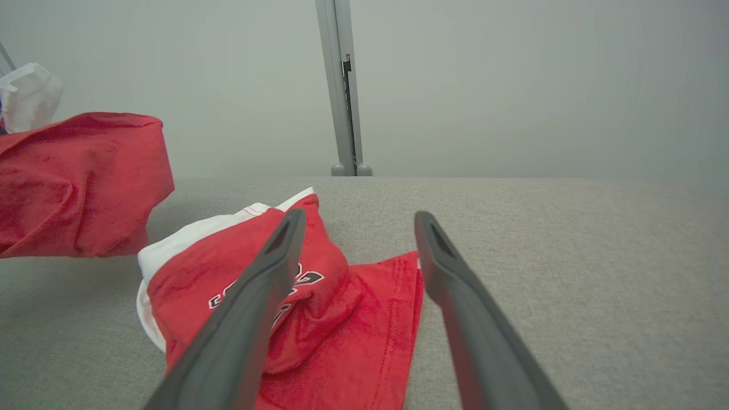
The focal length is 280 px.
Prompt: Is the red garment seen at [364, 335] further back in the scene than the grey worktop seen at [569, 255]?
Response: No.

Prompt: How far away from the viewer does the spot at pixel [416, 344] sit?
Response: Approx. 18.9 cm.

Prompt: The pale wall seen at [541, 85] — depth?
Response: Approx. 53.4 cm.

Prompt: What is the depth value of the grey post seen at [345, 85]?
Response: Approx. 62.5 cm.

